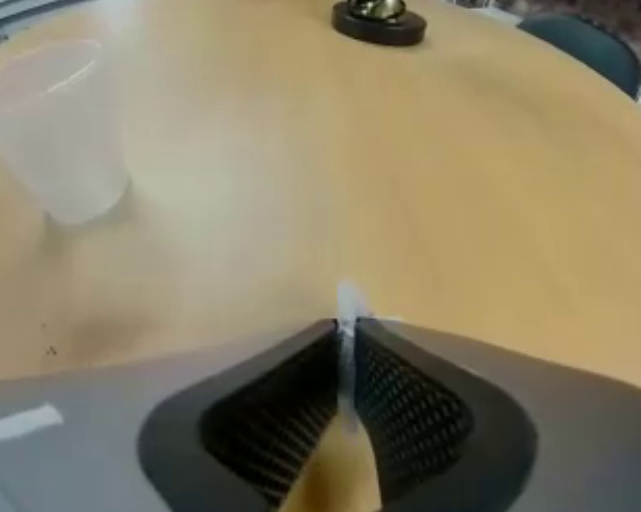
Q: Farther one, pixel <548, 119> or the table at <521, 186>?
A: Pixel <548, 119> is deeper.
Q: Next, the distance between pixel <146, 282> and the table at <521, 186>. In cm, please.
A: About 22.8 centimetres apart.
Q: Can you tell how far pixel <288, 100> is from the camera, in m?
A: 0.227 metres.
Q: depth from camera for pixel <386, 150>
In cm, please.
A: It's about 19.8 centimetres away.
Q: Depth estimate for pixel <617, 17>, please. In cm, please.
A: 75.9 centimetres, roughly.
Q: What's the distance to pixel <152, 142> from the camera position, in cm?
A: It's about 19.1 centimetres away.
